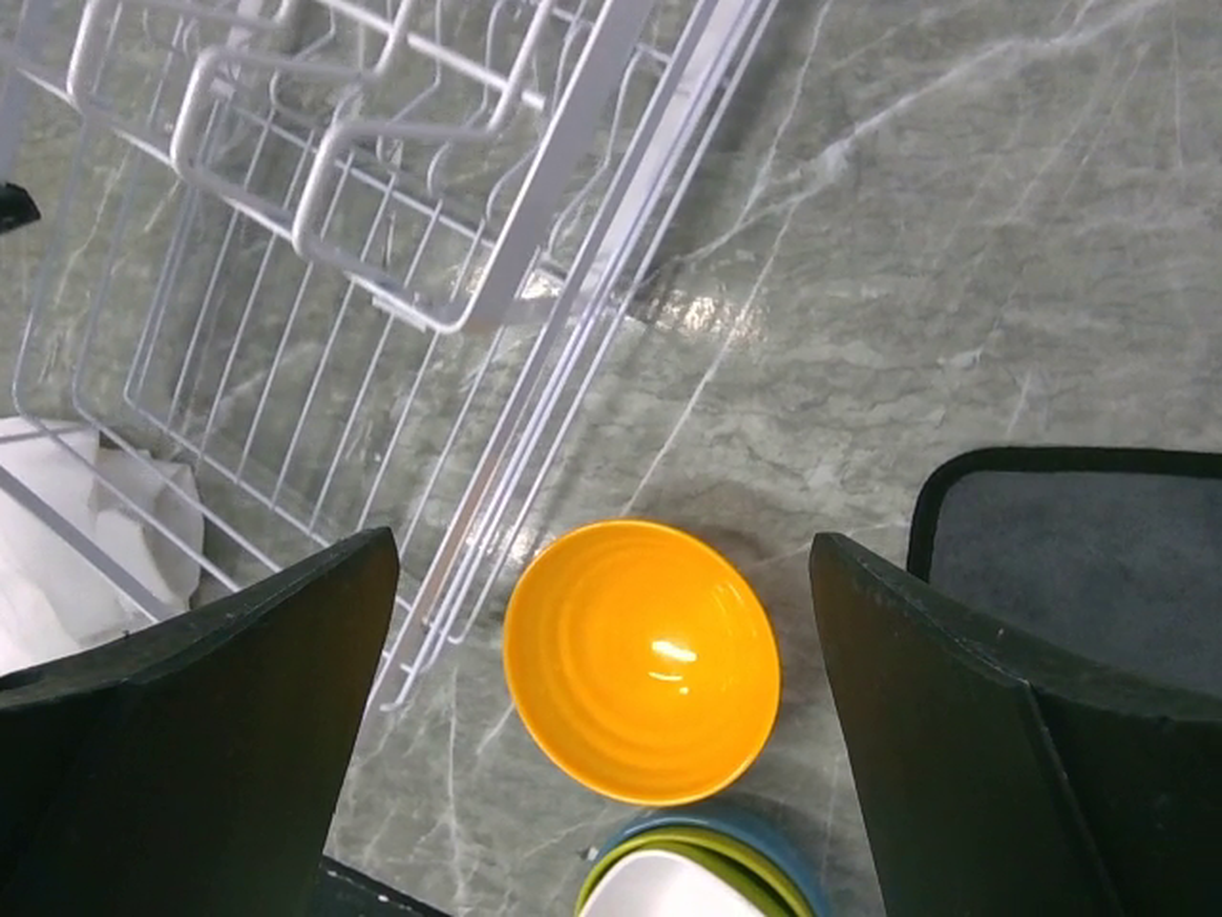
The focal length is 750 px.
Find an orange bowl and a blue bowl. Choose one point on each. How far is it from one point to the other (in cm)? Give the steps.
Orange bowl: at (642, 663), depth ~ 36.4 cm
Blue bowl: at (745, 826), depth ~ 32.6 cm
Offset in the image plane ~ 7.5 cm
Depth offset = 36.4 - 32.6 = 3.8 cm
Total distance = sqrt(offset in the image plane**2 + depth offset**2) = sqrt(7.5**2 + 3.8**2) = 8.4 cm
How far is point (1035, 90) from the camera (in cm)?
29.9
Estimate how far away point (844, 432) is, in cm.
33.4
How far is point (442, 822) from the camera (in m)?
0.429
